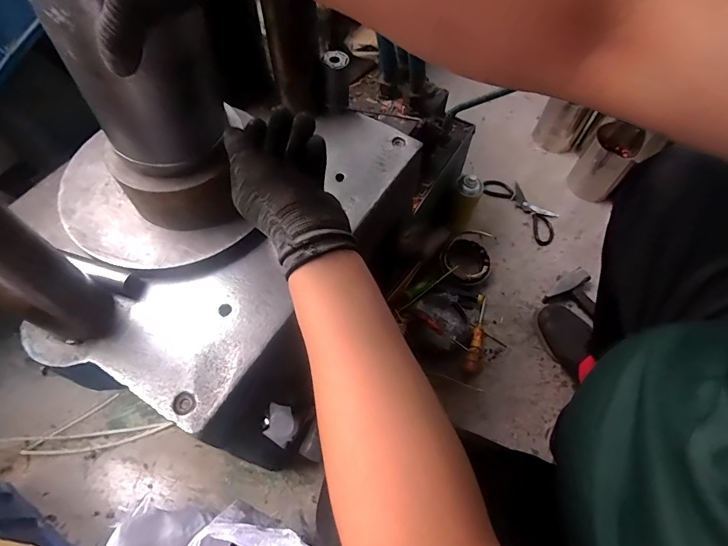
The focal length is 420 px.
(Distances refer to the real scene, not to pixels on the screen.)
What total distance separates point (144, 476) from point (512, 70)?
34.05 inches

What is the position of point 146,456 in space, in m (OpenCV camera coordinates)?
(-0.408, 0.343, 0.783)

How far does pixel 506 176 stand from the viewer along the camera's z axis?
3.771 feet

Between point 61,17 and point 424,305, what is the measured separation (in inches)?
29.17

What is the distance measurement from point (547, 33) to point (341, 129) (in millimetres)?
369

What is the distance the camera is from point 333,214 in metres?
0.354

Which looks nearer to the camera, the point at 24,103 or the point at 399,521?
the point at 399,521

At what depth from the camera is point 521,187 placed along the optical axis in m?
1.147

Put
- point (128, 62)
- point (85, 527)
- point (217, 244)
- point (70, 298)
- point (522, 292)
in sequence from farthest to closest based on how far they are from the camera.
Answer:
point (522, 292)
point (85, 527)
point (217, 244)
point (70, 298)
point (128, 62)

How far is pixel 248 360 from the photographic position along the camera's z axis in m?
0.427

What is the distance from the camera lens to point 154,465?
0.776 metres

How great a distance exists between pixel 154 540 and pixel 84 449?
0.432 meters

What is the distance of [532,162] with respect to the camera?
3.648ft

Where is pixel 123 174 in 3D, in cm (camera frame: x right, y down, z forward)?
(-24.6, -10.0, 42.7)

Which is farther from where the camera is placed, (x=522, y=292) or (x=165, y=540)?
(x=522, y=292)

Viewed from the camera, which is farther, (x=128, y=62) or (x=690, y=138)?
(x=128, y=62)

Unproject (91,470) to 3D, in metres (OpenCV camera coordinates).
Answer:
(-0.503, 0.364, 0.771)

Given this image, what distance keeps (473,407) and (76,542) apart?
743 millimetres

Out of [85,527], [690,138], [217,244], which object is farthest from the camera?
[85,527]

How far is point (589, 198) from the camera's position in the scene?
1108 millimetres

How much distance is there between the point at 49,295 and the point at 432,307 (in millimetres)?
680

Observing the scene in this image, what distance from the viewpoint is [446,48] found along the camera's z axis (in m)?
0.284

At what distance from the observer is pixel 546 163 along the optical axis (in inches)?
43.45
